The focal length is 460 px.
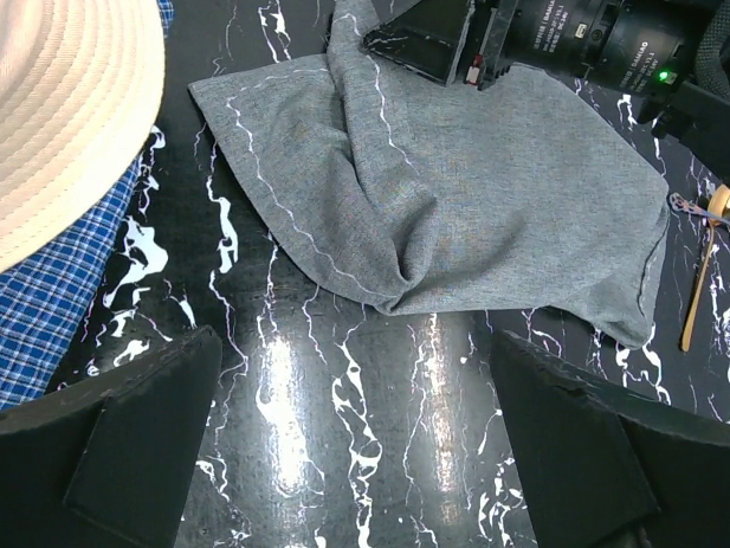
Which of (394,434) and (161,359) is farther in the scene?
(394,434)

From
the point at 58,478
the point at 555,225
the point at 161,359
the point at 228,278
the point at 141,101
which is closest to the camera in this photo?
the point at 58,478

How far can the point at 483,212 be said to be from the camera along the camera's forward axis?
15.72 inches

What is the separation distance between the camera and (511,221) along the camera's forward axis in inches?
15.69

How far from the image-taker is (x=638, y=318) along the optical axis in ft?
1.51

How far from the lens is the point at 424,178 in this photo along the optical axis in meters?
0.38

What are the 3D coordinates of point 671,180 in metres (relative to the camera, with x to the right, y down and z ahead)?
(0.341, -0.104, 0.510)

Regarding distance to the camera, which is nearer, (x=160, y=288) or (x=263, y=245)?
(x=160, y=288)

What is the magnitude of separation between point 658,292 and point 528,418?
45.6 cm

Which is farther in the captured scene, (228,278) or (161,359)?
(228,278)

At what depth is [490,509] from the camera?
1.245ft

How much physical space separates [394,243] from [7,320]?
237mm

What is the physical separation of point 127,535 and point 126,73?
0.594ft

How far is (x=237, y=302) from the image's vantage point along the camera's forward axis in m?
0.32

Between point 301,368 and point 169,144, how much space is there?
178 mm

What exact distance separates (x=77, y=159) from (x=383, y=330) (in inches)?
9.23

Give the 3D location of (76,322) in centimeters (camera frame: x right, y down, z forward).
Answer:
(-12.2, 2.1, 19.3)

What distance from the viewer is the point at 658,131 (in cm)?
27.2

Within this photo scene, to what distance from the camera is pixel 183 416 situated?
0.379 feet

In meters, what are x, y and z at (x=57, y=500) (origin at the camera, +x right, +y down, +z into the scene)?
(-0.045, 0.033, 0.067)

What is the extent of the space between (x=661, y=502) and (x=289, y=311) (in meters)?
0.28

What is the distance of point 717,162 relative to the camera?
0.836 ft

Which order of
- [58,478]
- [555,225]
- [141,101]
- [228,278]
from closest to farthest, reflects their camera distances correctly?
[58,478]
[141,101]
[228,278]
[555,225]
